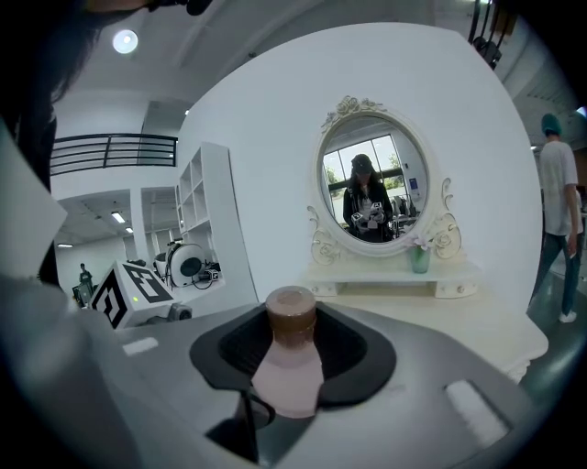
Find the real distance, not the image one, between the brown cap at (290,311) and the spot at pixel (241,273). 43.1 inches
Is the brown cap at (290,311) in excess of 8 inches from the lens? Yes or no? No
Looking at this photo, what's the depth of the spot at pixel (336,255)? 24.6 inches
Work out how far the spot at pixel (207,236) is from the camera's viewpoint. 58.6 inches
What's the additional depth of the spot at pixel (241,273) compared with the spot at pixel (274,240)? 7.3 inches
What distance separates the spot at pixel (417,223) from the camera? 16.9 inches
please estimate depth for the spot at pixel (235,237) 41.5 inches
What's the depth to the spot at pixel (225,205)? 39.7 inches
